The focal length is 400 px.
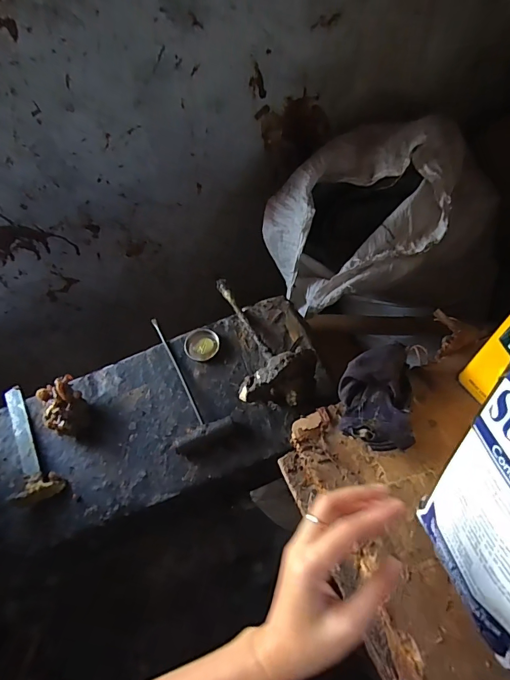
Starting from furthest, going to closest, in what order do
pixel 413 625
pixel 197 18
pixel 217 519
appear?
pixel 217 519, pixel 197 18, pixel 413 625

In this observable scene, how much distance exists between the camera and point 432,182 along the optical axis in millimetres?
729

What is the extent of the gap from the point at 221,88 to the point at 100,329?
0.62 m

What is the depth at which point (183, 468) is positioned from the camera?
0.57 metres

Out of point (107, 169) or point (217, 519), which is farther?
point (217, 519)

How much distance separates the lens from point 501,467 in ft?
0.98

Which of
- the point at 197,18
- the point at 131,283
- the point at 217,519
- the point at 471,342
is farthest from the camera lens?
the point at 217,519

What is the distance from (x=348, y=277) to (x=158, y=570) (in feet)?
3.00

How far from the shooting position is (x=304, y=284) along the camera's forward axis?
81.5 cm

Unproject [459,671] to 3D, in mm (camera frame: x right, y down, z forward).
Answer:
(194, 315, 377)

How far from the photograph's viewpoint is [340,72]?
78.9cm

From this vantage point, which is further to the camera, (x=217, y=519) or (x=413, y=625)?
(x=217, y=519)

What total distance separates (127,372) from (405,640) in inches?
19.68

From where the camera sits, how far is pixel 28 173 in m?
0.68

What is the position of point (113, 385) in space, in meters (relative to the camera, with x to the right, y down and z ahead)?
(-0.228, 0.073, 0.636)

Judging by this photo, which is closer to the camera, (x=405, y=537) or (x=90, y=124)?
(x=405, y=537)

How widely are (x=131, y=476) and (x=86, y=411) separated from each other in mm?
120

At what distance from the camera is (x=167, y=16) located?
0.61 meters

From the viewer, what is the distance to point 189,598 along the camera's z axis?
1.11 metres

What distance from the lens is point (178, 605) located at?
109.2 cm

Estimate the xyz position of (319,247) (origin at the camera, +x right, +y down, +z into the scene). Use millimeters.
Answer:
(125, -180, 770)

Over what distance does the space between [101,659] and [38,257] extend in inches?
36.10

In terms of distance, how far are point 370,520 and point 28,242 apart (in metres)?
0.78
